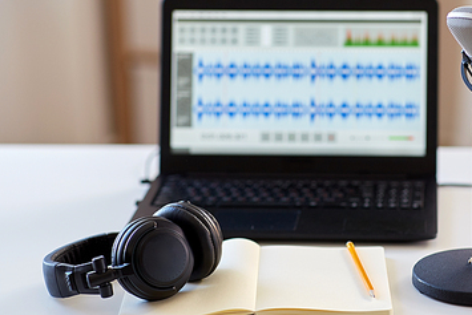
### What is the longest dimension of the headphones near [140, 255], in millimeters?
About 186 mm.

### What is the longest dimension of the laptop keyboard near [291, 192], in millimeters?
About 350 mm.

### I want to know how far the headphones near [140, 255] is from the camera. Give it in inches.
About 41.1 in.

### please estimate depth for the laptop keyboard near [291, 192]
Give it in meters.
About 1.385 m.

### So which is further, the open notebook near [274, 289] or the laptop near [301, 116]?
The laptop.

